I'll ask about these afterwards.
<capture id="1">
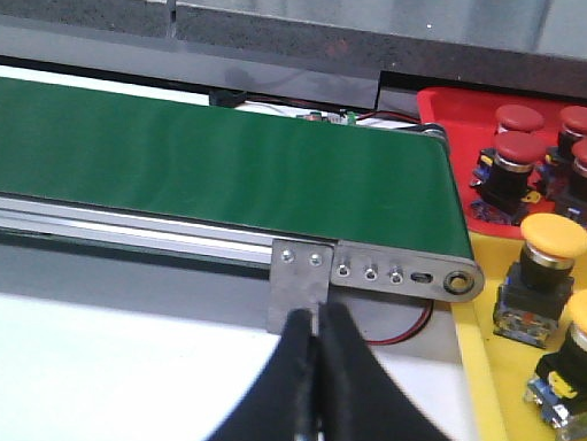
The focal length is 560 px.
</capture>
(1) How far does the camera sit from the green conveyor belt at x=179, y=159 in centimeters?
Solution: approx. 35.8 cm
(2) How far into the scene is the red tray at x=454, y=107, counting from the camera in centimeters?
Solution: approx. 58.6 cm
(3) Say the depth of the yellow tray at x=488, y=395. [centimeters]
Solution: approx. 28.5 cm
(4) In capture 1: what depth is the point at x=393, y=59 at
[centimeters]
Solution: approx. 56.7 cm
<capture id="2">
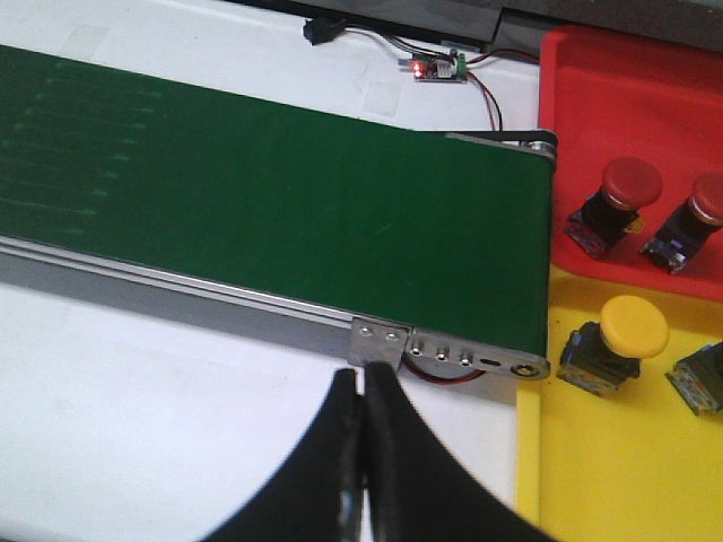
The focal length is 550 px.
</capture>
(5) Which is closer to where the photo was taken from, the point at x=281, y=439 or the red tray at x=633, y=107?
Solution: the point at x=281, y=439
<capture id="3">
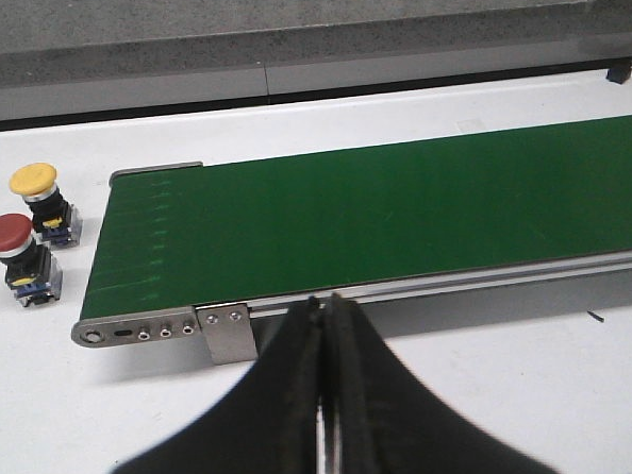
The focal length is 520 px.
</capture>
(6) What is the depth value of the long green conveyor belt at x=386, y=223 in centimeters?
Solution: approx. 39.3 cm
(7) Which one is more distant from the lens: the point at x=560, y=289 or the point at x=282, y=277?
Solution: the point at x=560, y=289
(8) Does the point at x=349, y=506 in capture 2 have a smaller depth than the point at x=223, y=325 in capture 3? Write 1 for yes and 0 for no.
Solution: 1
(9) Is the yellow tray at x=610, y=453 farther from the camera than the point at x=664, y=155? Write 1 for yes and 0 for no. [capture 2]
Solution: 0
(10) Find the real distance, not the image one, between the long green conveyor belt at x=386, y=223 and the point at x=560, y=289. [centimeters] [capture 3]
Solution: approx. 15.9 cm
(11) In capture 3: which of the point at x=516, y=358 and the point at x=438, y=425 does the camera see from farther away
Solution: the point at x=516, y=358
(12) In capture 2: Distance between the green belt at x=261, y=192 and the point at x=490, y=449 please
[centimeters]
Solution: approx. 21.6 cm
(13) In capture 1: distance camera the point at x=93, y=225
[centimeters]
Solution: approx. 31.2 cm
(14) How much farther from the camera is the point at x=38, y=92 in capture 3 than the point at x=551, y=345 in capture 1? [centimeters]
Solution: 25.1 cm
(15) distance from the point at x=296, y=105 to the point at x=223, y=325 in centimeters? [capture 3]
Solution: approx. 35.1 cm
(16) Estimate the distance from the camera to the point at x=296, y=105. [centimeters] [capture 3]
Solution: approx. 63.2 cm
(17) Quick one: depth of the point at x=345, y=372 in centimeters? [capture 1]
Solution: approx. 8.6 cm
